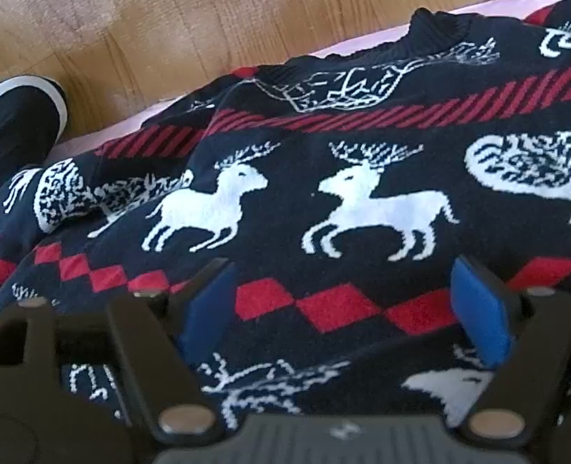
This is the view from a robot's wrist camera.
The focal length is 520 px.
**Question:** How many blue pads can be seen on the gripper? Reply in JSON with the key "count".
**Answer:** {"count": 2}

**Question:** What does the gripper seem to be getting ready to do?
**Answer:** Handle or fold a garment

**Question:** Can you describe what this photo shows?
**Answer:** A dark knit sweater with white reindeer, red diamonds and red striped bands is spread out on a surface. Wood grain shows behind it along the top of the view. The dark fingers of a gripper with blue pads reach in from the bottom.

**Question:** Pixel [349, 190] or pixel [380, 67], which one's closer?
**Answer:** pixel [349, 190]

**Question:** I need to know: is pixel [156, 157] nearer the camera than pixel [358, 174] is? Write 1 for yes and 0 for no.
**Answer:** 0

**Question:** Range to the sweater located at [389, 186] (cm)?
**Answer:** roughly 17.0 centimeters

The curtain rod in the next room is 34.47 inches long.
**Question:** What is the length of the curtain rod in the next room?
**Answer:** The curtain rod is 34.47 inches long.

